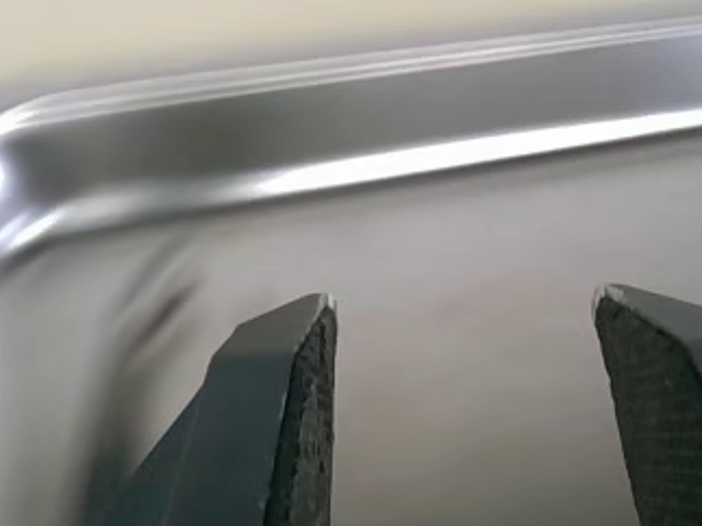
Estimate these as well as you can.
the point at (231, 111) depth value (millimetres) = 203
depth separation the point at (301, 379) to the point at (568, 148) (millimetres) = 136
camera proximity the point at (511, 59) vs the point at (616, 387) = point at (616, 387)
